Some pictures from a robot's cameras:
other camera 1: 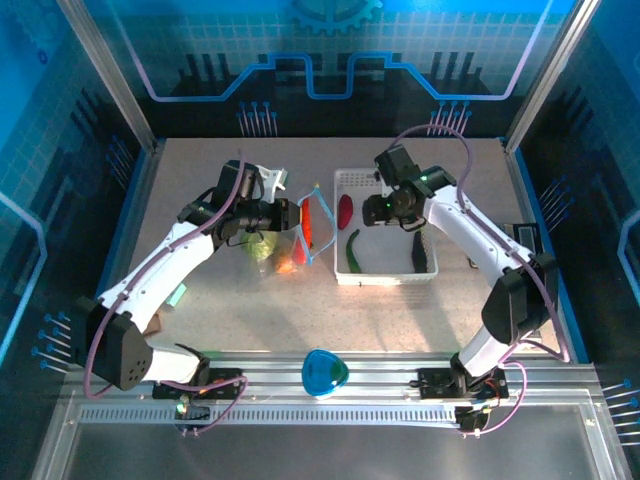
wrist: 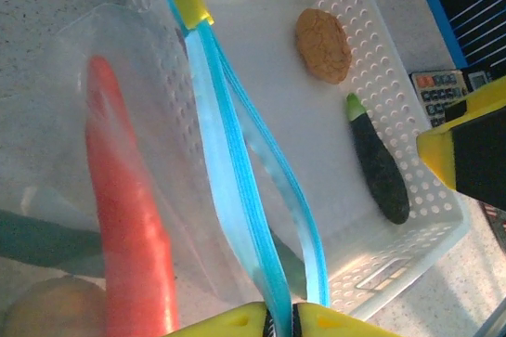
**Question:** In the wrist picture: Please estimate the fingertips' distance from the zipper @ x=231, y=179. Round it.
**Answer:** 4 centimeters, roughly.

